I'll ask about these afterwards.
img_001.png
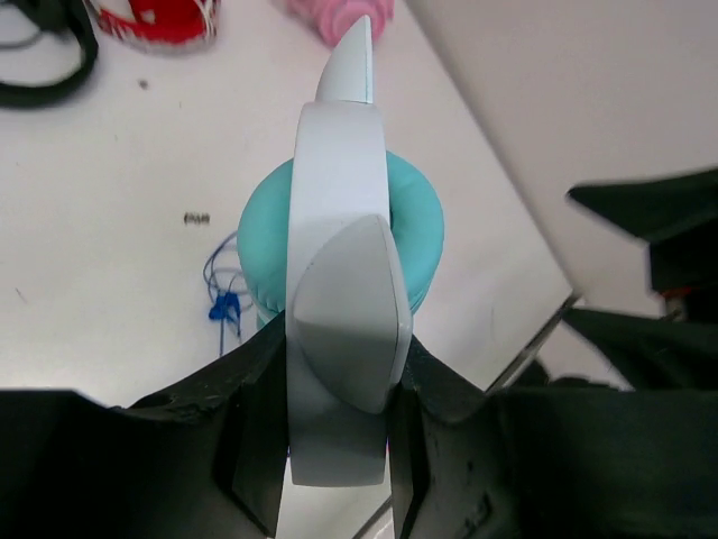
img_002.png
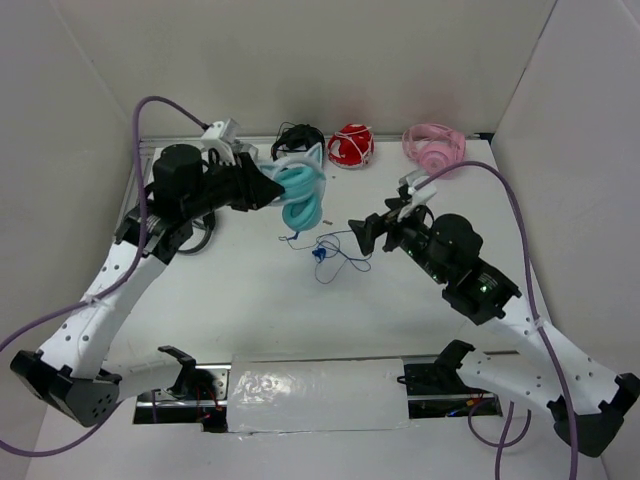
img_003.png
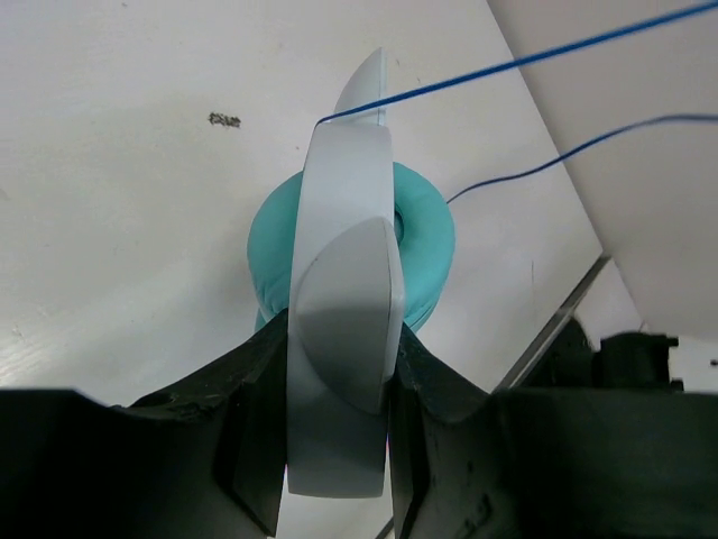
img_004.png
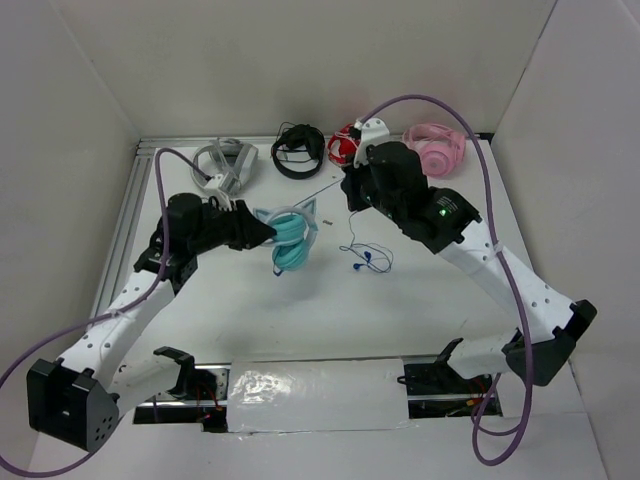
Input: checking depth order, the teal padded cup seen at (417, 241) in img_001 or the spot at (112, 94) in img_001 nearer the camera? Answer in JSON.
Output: {"result": "teal padded cup seen at (417, 241) in img_001"}
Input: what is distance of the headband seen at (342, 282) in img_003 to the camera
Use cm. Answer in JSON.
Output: {"result_cm": 11.6}
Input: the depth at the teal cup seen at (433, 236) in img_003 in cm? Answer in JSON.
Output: {"result_cm": 16.6}
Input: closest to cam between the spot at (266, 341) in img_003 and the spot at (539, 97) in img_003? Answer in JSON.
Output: {"result": "spot at (266, 341) in img_003"}
